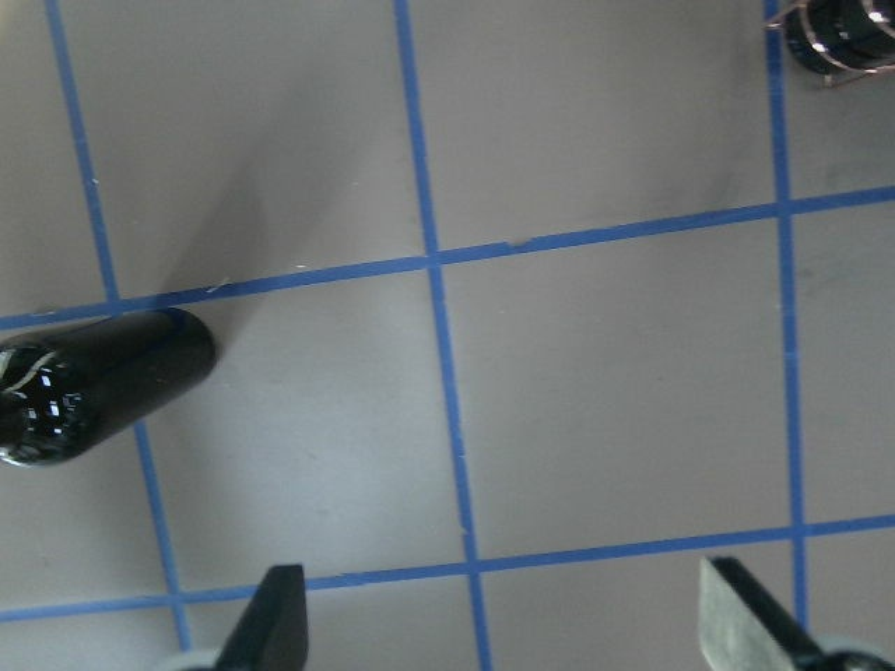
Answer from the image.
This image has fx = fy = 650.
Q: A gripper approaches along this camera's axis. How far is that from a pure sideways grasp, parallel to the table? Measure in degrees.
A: 80 degrees
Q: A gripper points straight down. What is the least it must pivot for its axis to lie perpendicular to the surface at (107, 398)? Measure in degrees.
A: 88 degrees
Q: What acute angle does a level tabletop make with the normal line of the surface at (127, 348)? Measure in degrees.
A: 2 degrees
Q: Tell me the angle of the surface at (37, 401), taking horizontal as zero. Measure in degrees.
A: 37 degrees
